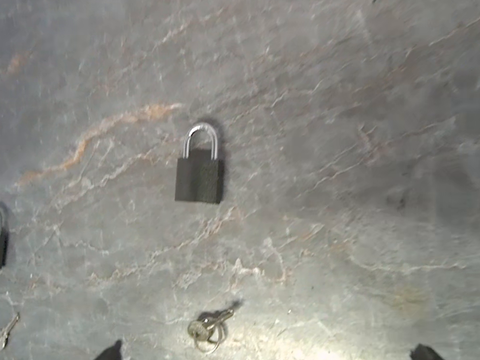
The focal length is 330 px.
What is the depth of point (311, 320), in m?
0.20
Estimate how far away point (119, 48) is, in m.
0.26
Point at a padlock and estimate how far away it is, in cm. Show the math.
Pixel: (201, 165)
Edges: (198, 201), (203, 122)
Span in pixels = √((203 − 198)² + (201 − 122)²) = 79 px
True span ≈ 5.2 cm
Depth = focal length × true span ÷ span in pixels = 330 × 5.2 ÷ 79 = 21.7 cm
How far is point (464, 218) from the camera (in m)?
0.18
